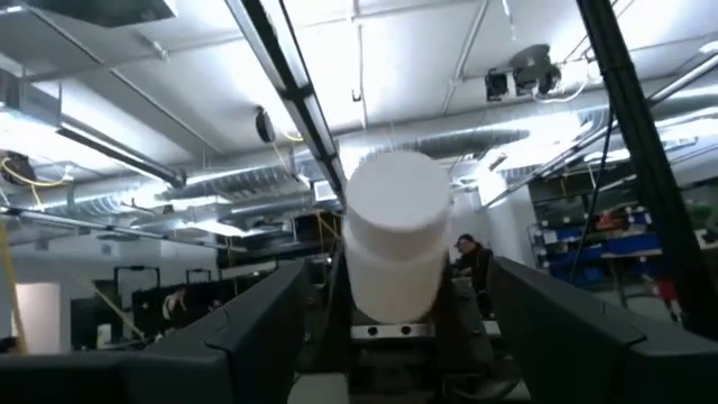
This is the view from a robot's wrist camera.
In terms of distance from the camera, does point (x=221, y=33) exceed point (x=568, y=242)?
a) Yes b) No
b
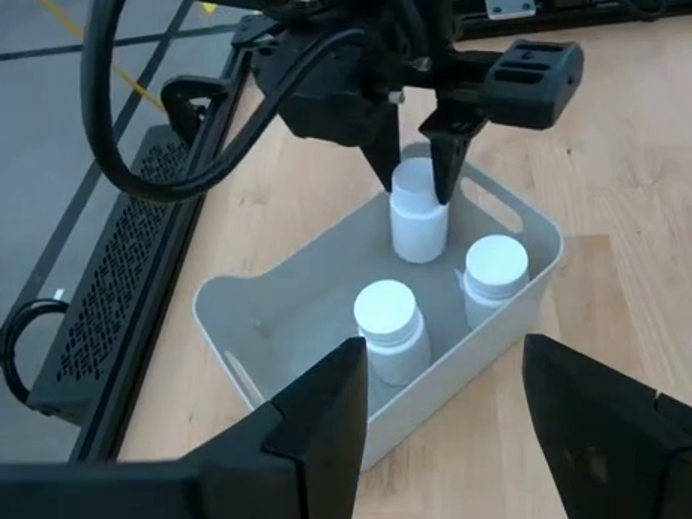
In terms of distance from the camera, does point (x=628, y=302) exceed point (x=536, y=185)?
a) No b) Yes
a
